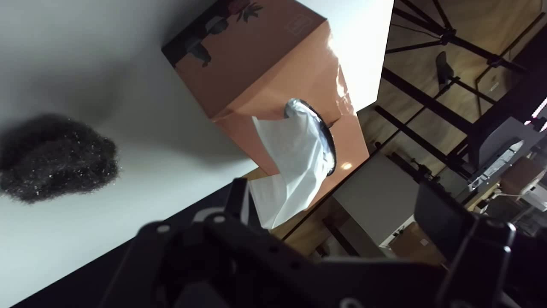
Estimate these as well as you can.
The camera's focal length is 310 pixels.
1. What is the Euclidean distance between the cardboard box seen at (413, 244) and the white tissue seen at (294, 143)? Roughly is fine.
approx. 232 centimetres
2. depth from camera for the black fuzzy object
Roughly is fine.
approx. 26 centimetres
